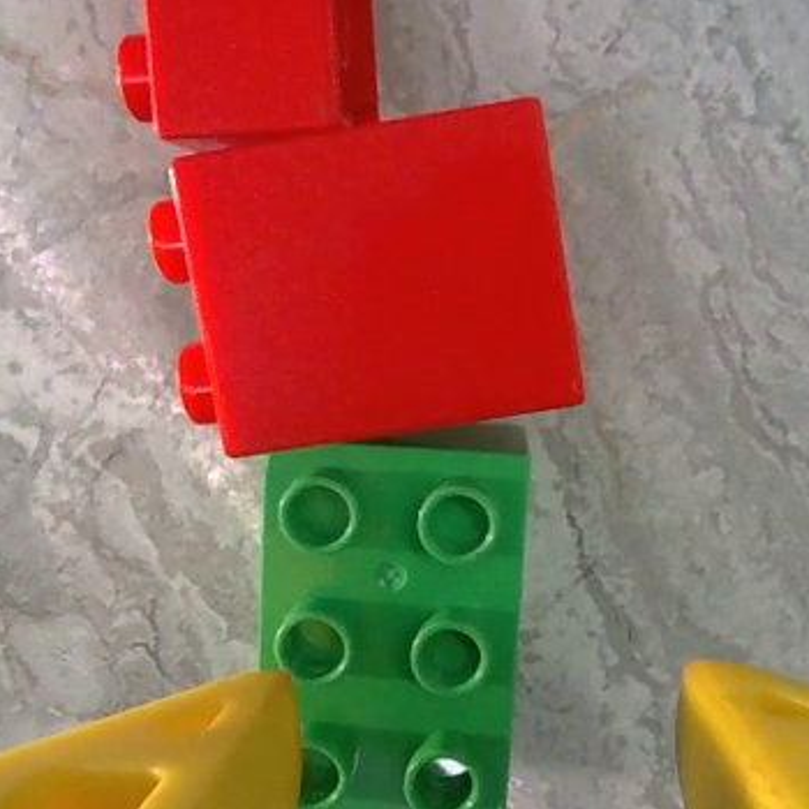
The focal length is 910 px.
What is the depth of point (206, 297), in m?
0.09
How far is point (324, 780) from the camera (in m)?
0.11
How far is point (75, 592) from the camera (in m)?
0.13
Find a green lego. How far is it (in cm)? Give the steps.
Location: (396, 634)
Opposite edges: (260, 624), (516, 640)
Apparent size = sqrt((516 - 260)^2 + (640 - 624)^2) = 256 px
Actual size ≈ 3.2 cm
Distance = focal length * actual size / apparent size = 910 * 3.2 / 256 = 11.4 cm
